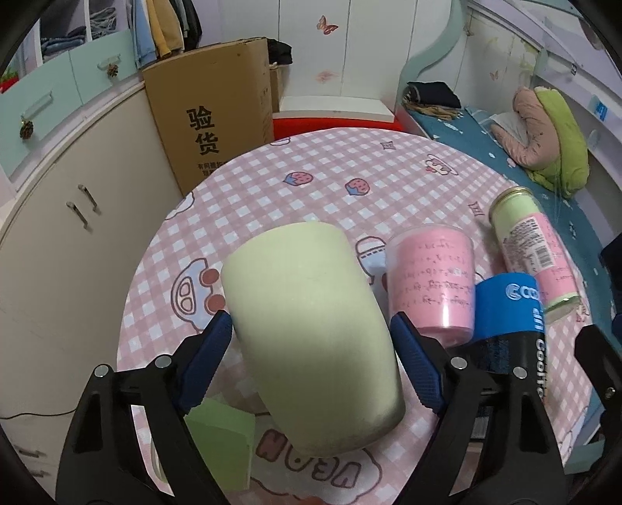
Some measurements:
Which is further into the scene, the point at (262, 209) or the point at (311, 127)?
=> The point at (311, 127)
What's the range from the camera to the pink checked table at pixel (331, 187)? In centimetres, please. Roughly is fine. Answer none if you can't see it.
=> 25 cm
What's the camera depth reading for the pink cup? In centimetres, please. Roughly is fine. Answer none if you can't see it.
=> 12 cm
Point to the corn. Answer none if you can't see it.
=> none
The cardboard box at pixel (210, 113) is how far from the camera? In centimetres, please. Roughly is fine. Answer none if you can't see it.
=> 73 cm
